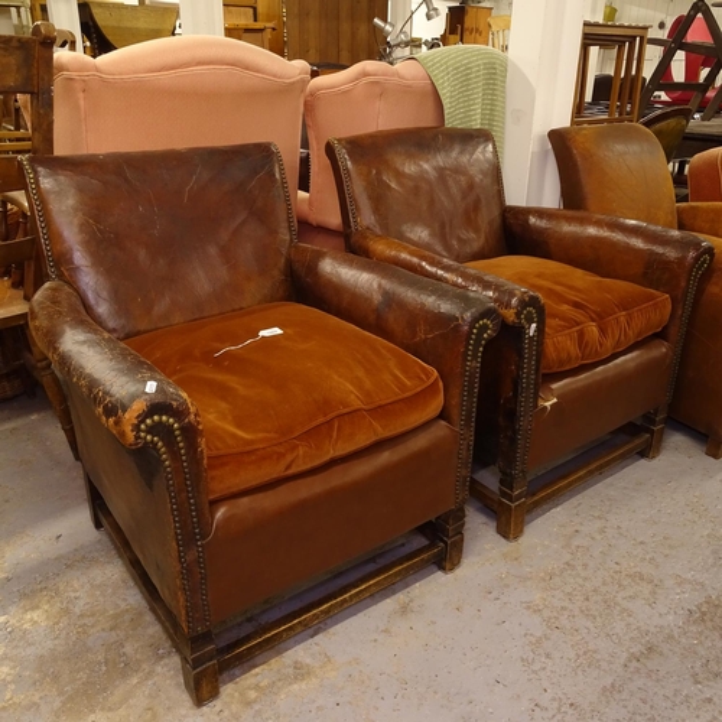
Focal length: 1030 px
Operator: I want to know how far the pink upholstered chair back near (x=179, y=97) is from the rolled leather arm near (x=405, y=316).
Robot: about 83 centimeters
Operator: Tell me if the leather chair backrest near (x=165, y=233) is farther away than the orange velvet seat cushion near (x=290, y=390).
Robot: yep
Operator: If I'm looking through this camera, how far away is the rolled leather arm near (x=405, y=316)?
Robot: about 208 centimeters
Operator: Between the leather chair backrest near (x=165, y=233) and the orange velvet seat cushion near (x=290, y=390), how far is it?
Robot: about 54 centimeters
